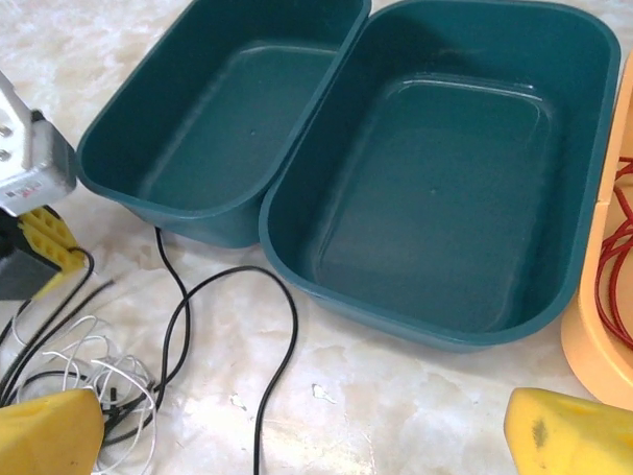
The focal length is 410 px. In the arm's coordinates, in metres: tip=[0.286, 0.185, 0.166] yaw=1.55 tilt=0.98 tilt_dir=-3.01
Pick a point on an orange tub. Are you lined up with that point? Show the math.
Orange tub: at (599, 359)
Going straight down, the gripper lands at: (362, 454)
Gap right in the picture ≈ 0.108 m
Gap up in the picture ≈ 0.031 m
Picture right, in the arm's axes = (cos(yaw), sin(yaw)) = (cos(1.55), sin(1.55)) = (0.021, 1.000)
Picture up, in the arm's axes = (-sin(yaw), cos(yaw)) = (-1.000, 0.021)
Move = gap right × picture right + gap up × picture up = 0.108 × (0.021, 1.000) + 0.031 × (-1.000, 0.021) = (-0.029, 0.109) m
New position = tip + move = (0.286, 0.185) + (-0.029, 0.109) = (0.257, 0.294) m
Length of the move = √((-0.029)² + 0.109²) = 0.113 m
Lined up (within 0.02 m)? 0.113 ≥ 0.02, so no
